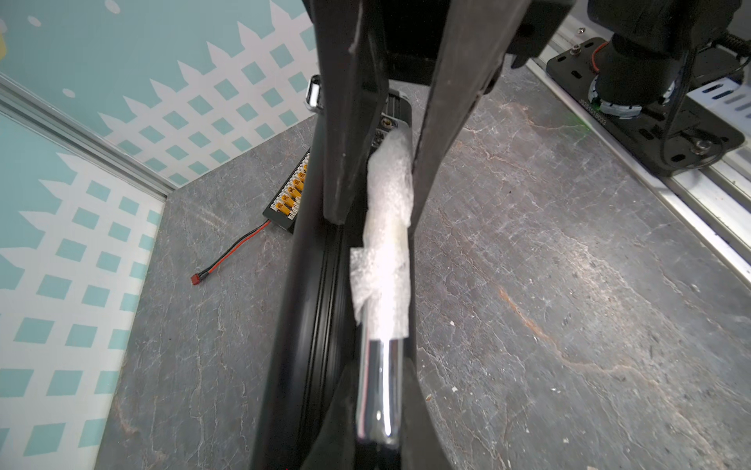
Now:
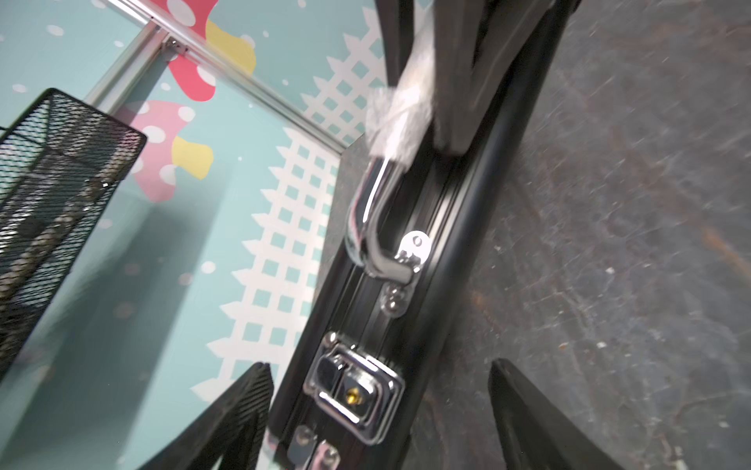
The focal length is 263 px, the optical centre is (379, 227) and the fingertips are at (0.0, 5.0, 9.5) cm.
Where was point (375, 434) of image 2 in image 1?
out of view
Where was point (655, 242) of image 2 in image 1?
[475, 298]
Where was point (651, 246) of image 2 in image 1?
[473, 301]
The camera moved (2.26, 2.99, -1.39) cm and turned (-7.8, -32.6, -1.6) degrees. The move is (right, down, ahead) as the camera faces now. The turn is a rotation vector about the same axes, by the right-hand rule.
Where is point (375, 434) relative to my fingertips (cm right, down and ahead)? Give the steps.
Match in image 1: out of view, so can't triangulate
Depth by eye ≈ 10.7 cm
Right of the camera ≈ -0.2 cm
Down from the camera ≈ 7.9 cm
Offset = (right, down, depth) - fingertips = (-0.2, 7.9, 10.7) - (0.0, 5.0, 9.5) = (-0.2, 2.9, 1.2) cm
If I closed now, would that point be between the fingertips? no
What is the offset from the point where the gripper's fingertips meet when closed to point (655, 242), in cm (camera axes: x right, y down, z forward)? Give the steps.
Match in image 1: (475, 298)
Lens distortion: small
Corrected for the turn = (475, 298) rotated by (7.8, 32.6, 1.6) degrees = (710, 293)
Disparity in x = 710 - 655 = 55 px
Pixels from centre = 710 - 379 = 331 px
Depth = (focal length · move right - pixels from centre · move ahead) / disparity = (263 · 2.26 - 331 · (-1.39)) / 55 = (594.38 - (-460.09)) / 55 = 1054.47 / 55 = 19.2 cm
Right of the camera = (x - centre x) · depth / focal length = (655 - 379) · 19.2 / 263 = 20.1 cm
Down from the camera = (y - centre y) · depth / focal length = (242 - 227) · 19.2 / 263 = 1.1 cm
Offset = (right, down, depth) - fingertips = (20.1, 1.1, 19.2) - (0.0, 5.0, 9.5) = (20.1, -3.9, 9.7) cm
If I closed now, would that point be between the fingertips? no
